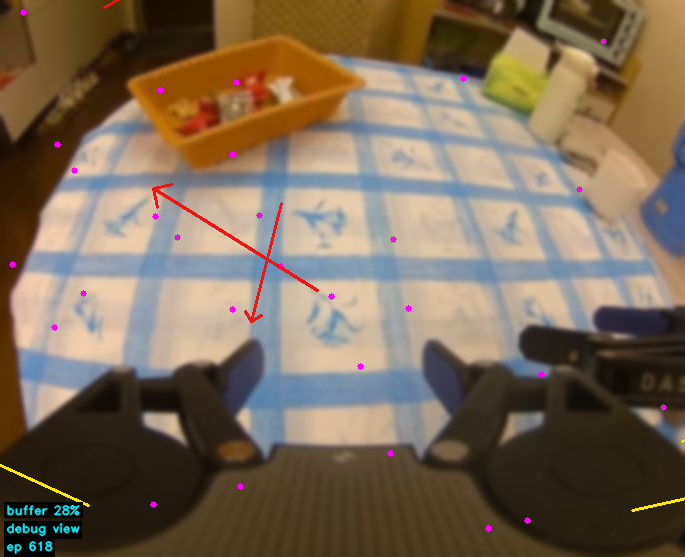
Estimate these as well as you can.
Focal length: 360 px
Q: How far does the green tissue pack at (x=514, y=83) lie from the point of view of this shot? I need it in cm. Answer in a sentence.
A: The green tissue pack at (x=514, y=83) sits about 56.5 centimeters away.
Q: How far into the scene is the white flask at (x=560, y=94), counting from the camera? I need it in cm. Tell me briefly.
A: Maybe 47.8 centimeters.
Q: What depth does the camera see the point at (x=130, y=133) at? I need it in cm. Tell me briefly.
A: About 42.4 centimeters from the camera.
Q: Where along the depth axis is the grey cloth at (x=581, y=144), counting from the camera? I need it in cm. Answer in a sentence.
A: The grey cloth at (x=581, y=144) sits about 52.5 centimeters away.
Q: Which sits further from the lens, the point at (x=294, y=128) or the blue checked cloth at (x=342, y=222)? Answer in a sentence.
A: It's the point at (x=294, y=128).
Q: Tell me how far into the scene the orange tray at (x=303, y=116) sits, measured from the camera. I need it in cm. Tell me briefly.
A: Approximately 43.5 centimeters.
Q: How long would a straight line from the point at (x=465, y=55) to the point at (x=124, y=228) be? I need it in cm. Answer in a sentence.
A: The distance is about 148.8 centimeters.
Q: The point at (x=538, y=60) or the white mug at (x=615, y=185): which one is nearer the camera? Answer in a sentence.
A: The white mug at (x=615, y=185) is closer.
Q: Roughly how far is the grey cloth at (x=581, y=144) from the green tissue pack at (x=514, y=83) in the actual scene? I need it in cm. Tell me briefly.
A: Looks like 17.3 centimeters.
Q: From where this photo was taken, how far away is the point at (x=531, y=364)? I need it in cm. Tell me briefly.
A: Around 31.5 centimeters.
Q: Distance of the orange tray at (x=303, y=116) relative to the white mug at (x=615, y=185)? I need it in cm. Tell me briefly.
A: Close to 45.8 centimeters.
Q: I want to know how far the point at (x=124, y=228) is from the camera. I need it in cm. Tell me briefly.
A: Looks like 33.8 centimeters.
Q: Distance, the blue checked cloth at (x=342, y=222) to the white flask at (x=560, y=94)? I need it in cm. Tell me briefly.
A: Straight line: 45.8 centimeters.
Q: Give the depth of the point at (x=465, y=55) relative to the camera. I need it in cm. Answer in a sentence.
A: It's about 126.4 centimeters away.
